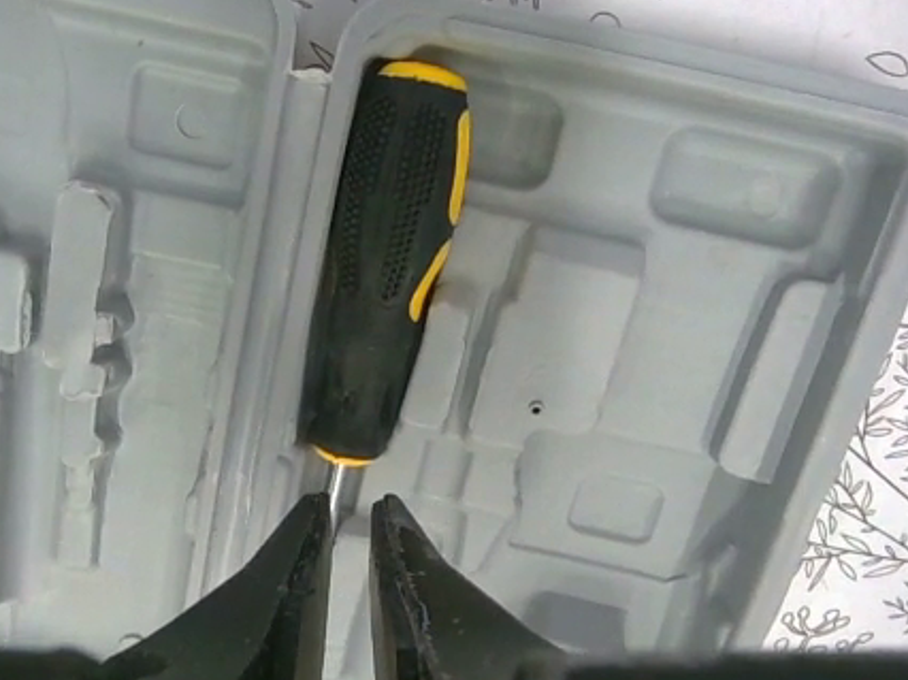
[INFO] left or right the screwdriver at [403, 171]: right
[INFO] the screwdriver at [403, 171] camera distance: 16.2 cm
[INFO] the grey case at [30, 154] side relative to gripper (left/right): left
